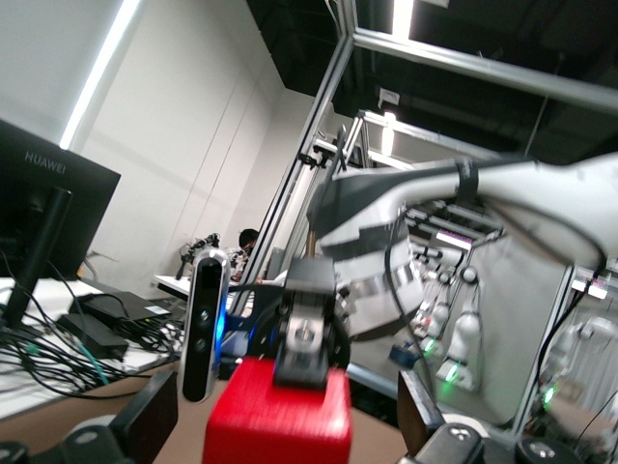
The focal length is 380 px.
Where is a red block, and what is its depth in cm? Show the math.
Location: (263, 422)
Edge pixels: (212, 410), (350, 410)
Span in pixels = 350 - 212 = 138 px
Real span ≈ 8.3 cm
Distance = focal length · real span / span in pixels = 380 · 8.3 / 138 = 22.9 cm
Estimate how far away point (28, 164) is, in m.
0.835
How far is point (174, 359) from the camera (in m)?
1.025
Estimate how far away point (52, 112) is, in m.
2.481
